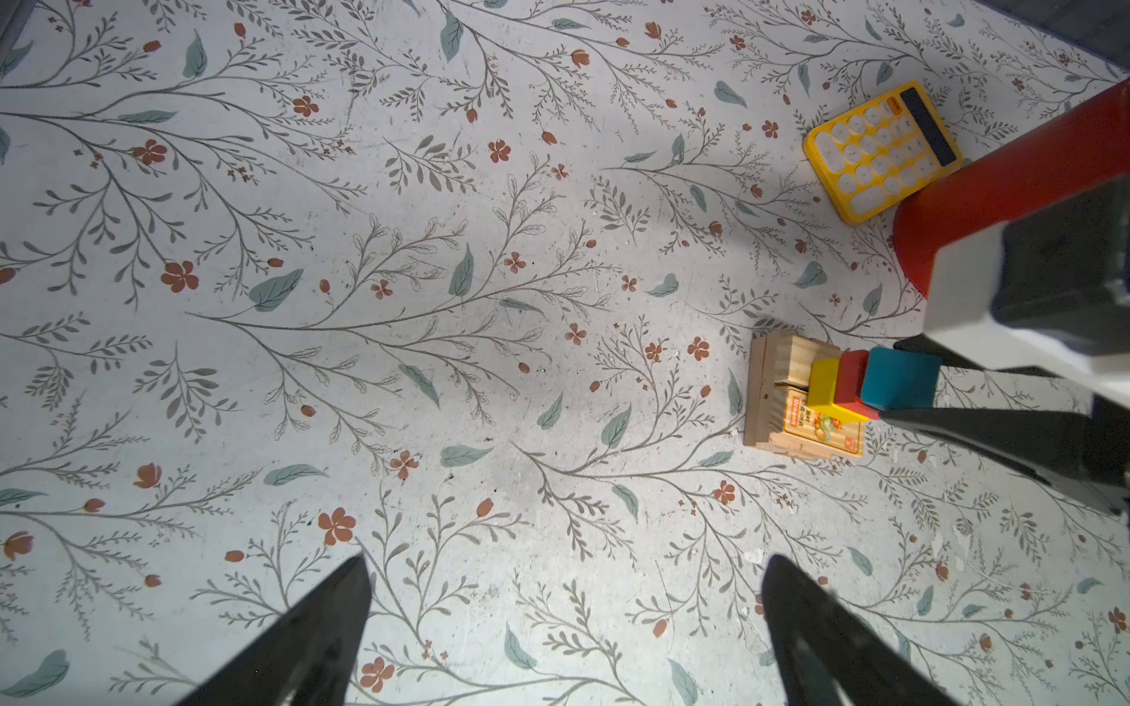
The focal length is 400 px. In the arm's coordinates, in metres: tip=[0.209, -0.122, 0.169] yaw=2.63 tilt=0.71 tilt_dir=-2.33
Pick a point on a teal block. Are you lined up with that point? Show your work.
Teal block: pixel (900, 380)
Spot straight below the gripper: (508, 499)
Offset right in the picture ≈ 0.195 m
Offset up in the picture ≈ 0.060 m
Picture right, in the arm's axes = (cos(yaw), sin(yaw)) = (cos(2.63), sin(2.63)) = (-0.872, 0.490)
Picture up, in the arm's axes = (-sin(yaw), cos(yaw)) = (-0.490, -0.872)
Move = offset right × picture right + offset up × picture up = 0.195 × (-0.872, 0.490) + 0.060 × (-0.490, -0.872) = (-0.199, 0.043) m
Goal = tip + move = (0.209, -0.122) + (-0.199, 0.043) = (0.010, -0.079) m
Distance to move = √((-0.199)² + 0.043²) = 0.204 m
Lined up (within 0.02 m)? 0.204 ≥ 0.02, so no
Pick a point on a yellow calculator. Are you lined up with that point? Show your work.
Yellow calculator: pixel (877, 153)
Spot straight below the gripper: (508, 499)
Offset right in the picture ≈ 0.310 m
Offset up in the picture ≈ 0.262 m
Picture right, in the arm's axes = (cos(yaw), sin(yaw)) = (cos(2.63), sin(2.63)) = (-0.872, 0.490)
Picture up, in the arm's axes = (-sin(yaw), cos(yaw)) = (-0.490, -0.872)
Move = offset right × picture right + offset up × picture up = 0.310 × (-0.872, 0.490) + 0.262 × (-0.490, -0.872) = (-0.399, -0.077) m
Goal = tip + move = (0.209, -0.122) + (-0.399, -0.077) = (-0.190, -0.199) m
Distance to move = √((-0.399)² + (-0.077)²) = 0.406 m
Lined up (within 0.02 m)? 0.406 ≥ 0.02, so no
